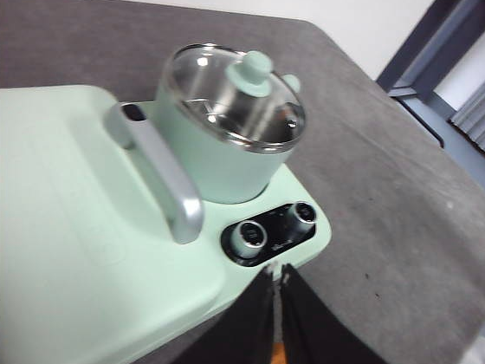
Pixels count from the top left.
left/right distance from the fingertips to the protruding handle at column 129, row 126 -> 12.6 cm left or so.
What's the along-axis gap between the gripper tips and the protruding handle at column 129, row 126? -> Close to 22.3 cm.
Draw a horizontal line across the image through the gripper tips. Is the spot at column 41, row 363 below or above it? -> In the image, the spot at column 41, row 363 is below the gripper tips.
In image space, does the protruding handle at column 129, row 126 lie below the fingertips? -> No.
